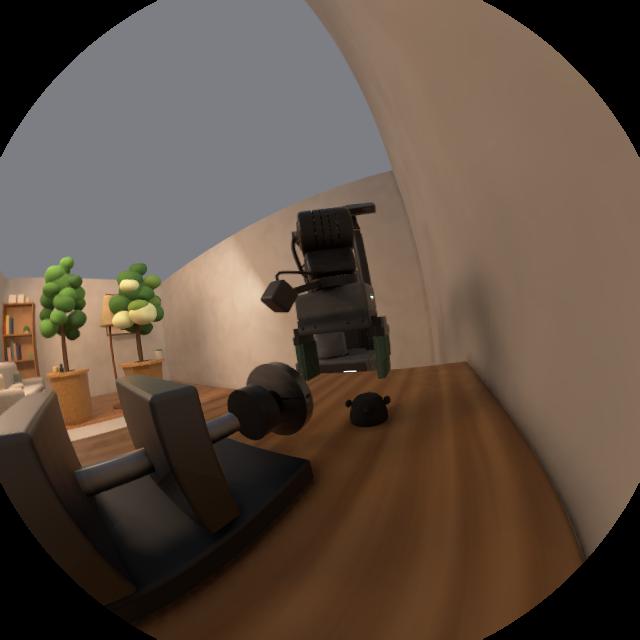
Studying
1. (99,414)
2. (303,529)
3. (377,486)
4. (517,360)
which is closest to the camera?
(303,529)

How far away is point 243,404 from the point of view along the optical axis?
0.630 feet

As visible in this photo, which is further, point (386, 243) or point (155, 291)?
point (155, 291)

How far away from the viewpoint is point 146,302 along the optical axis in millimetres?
2716

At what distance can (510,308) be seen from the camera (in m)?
0.181

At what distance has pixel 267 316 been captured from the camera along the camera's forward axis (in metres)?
3.421

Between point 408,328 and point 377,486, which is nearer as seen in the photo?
point 377,486

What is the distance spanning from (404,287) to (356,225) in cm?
176.2

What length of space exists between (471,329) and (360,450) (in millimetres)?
365

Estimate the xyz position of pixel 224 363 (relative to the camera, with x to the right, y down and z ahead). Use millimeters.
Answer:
(-1917, 873, 3992)

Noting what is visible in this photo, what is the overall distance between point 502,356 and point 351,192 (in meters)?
3.116

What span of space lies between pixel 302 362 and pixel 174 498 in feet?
0.733

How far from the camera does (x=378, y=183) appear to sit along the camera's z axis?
251.6 cm

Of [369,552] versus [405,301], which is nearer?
[369,552]

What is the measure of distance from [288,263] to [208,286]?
212.8 centimetres

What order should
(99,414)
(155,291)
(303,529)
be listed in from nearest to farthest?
(303,529)
(99,414)
(155,291)

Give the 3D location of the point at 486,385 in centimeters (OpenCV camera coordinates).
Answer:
(29.1, 11.5, 28.8)

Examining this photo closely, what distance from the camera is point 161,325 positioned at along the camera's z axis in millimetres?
5280

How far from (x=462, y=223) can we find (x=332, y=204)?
2.953 meters

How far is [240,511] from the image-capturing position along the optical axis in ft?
0.325

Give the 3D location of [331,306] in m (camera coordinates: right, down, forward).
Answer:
(0.014, -0.016, 0.257)

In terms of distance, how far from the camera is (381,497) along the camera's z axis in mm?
127

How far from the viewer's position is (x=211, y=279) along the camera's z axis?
13.461 ft
